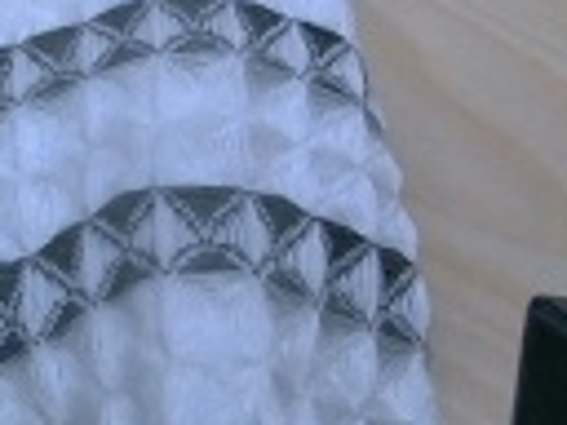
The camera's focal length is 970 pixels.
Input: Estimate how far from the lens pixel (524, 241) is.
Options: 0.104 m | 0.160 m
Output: 0.160 m
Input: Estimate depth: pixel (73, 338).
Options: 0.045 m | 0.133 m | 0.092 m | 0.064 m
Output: 0.092 m
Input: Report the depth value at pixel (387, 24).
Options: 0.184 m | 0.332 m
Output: 0.184 m
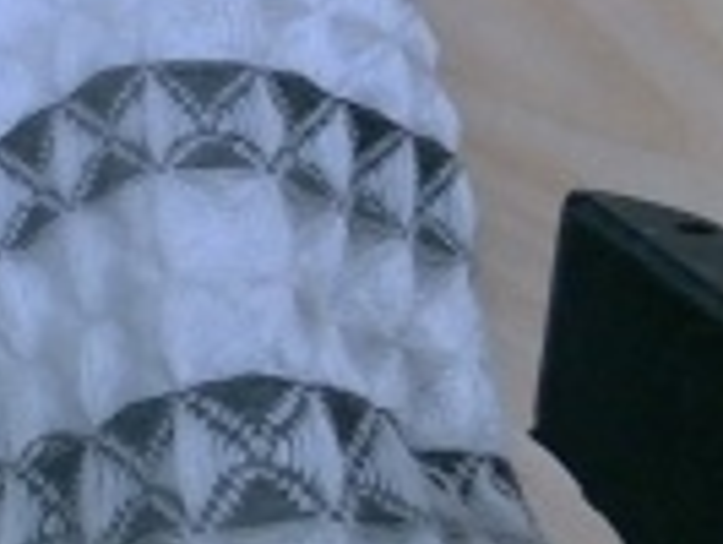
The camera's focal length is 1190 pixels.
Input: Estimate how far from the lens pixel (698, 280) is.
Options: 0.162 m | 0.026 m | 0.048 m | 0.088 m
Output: 0.088 m
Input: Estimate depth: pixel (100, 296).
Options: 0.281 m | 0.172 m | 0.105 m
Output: 0.105 m
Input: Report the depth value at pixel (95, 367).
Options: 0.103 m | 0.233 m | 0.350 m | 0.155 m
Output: 0.103 m
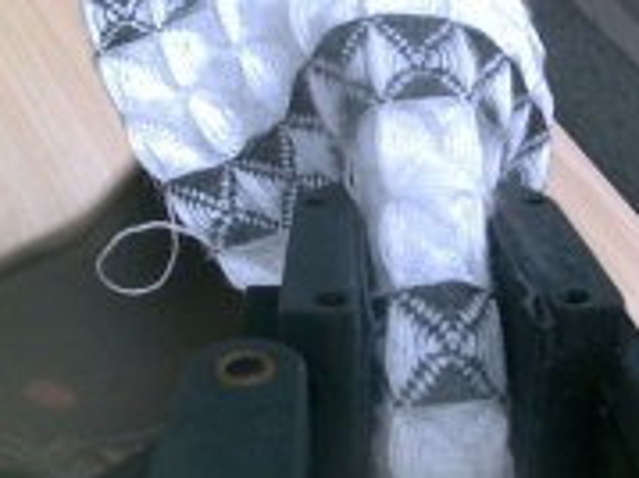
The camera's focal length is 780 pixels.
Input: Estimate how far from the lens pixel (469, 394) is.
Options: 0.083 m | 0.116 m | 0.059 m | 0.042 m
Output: 0.083 m
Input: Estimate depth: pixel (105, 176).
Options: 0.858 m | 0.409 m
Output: 0.409 m
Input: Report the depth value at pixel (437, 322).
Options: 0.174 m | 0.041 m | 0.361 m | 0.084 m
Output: 0.084 m
